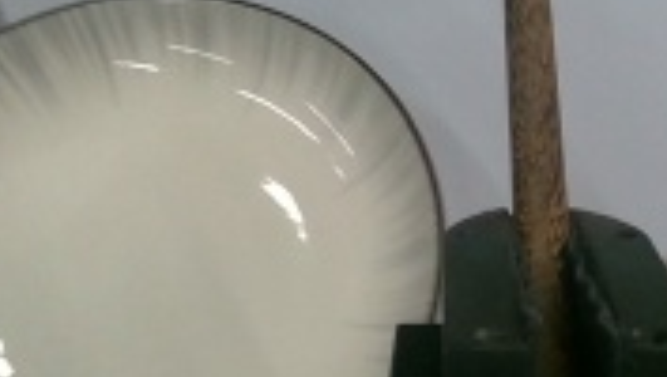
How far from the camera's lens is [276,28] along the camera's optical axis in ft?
0.911

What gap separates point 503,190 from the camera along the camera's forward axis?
0.928 feet

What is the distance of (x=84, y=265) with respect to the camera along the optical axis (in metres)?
0.272

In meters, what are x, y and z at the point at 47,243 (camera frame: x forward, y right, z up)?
(0.276, -0.089, -0.018)

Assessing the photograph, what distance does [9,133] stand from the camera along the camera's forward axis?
0.288m

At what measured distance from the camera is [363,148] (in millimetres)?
267

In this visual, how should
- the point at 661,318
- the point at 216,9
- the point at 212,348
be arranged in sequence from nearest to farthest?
the point at 661,318 < the point at 212,348 < the point at 216,9

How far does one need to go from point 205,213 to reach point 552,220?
185mm

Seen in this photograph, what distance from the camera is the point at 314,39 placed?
272 millimetres

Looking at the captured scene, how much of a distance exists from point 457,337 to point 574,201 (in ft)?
0.702

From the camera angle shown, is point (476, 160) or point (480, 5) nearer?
point (476, 160)

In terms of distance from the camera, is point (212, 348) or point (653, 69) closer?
point (212, 348)

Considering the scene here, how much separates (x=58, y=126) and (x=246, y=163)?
6.4 centimetres

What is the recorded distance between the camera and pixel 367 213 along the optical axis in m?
0.261

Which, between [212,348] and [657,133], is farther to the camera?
[657,133]

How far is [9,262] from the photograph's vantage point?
0.899ft

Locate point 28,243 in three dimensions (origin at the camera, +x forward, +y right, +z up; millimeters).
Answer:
(277, -95, -18)

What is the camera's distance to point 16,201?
0.928 ft

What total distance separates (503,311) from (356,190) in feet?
0.609

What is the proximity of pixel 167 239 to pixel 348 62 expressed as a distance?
0.265 ft

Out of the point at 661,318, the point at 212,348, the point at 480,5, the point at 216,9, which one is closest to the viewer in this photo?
the point at 661,318

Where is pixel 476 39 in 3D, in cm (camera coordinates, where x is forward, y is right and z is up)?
(31.5, 5.6, 5.7)

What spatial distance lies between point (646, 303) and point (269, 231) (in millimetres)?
197
